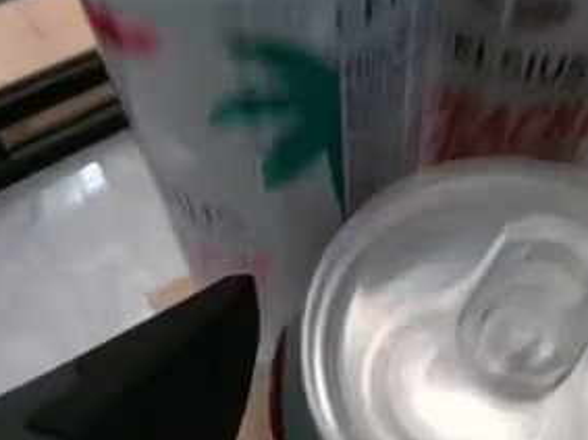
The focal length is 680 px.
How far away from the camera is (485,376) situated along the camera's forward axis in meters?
0.08

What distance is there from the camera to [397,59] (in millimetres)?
112

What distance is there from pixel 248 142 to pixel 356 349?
0.142 feet

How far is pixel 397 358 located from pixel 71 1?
602 millimetres

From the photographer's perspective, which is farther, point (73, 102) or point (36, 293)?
point (73, 102)

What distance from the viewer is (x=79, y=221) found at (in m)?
0.48

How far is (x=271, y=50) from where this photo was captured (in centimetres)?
10.0

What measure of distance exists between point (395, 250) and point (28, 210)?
43.5 cm

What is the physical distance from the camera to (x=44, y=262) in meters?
0.46

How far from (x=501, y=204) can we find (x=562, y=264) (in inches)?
0.52

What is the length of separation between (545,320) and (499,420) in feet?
0.04

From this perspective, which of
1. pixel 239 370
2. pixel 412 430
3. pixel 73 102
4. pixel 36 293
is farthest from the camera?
pixel 73 102

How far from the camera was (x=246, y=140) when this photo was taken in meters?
0.11

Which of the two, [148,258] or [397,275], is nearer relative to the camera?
[397,275]

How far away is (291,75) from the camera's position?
104mm

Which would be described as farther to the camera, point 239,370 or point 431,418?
point 239,370

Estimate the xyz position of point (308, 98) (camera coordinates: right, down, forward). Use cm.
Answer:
(0.3, -1.9, 10.8)

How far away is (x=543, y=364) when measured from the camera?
0.257 feet

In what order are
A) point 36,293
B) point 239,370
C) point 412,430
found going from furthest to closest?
point 36,293 > point 239,370 > point 412,430

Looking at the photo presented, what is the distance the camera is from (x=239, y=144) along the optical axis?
0.12 m

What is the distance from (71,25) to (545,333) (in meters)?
0.58

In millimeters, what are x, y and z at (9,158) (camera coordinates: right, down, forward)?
(-189, -42, 501)

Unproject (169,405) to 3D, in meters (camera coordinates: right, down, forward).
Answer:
(-0.014, 0.021, 0.082)
